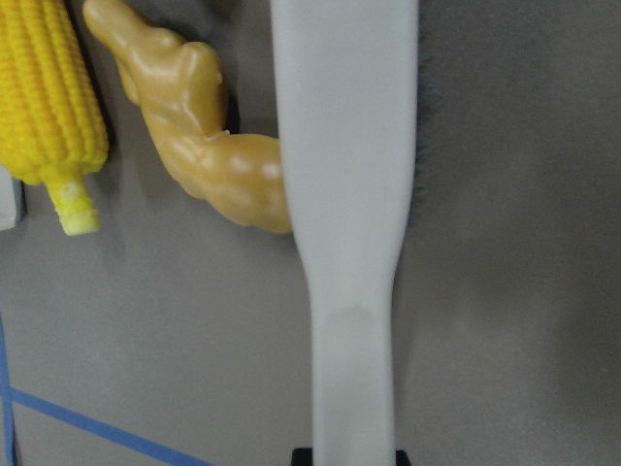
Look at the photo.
(1) Could you figure out which of the surface at (456, 28) and the surface at (75, 174) is farther away?
Solution: The surface at (75, 174)
(2) Work out how far the surface at (75, 174) is from the surface at (13, 265). In inches, please.
Solution: Approx. 4.6 inches
(3) Could you estimate how far the surface at (111, 324) is from the camera (inches)?
Solution: Approx. 10.1 inches
(4) Can you tell me which is farther away, the surface at (13, 265) or the surface at (572, 277)?
Solution: The surface at (13, 265)
